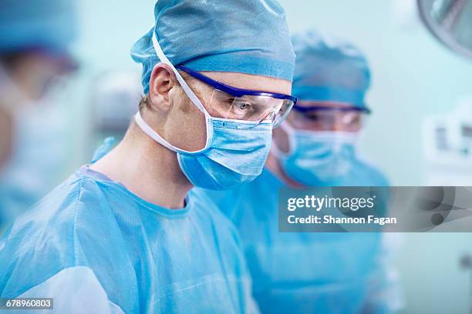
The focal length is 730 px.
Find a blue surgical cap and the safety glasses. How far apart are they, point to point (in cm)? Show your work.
Blue surgical cap: at (329, 70), depth ≈ 135.1 cm
Safety glasses: at (245, 102), depth ≈ 107.5 cm
Difference in the image plane ≈ 17.8 cm
Depth difference = 135.1 − 107.5 = 27.6 cm
Straight-line distance = √(difference in the image plane² + depth difference²) = √(17.8² + 27.6²) = 32.8 cm
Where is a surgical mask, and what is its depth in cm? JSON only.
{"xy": [220, 148], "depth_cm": 107.1}
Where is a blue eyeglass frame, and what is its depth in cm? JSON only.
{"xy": [234, 89], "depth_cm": 105.6}
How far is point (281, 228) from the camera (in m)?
1.33
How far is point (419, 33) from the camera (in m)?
1.35
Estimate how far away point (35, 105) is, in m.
1.26
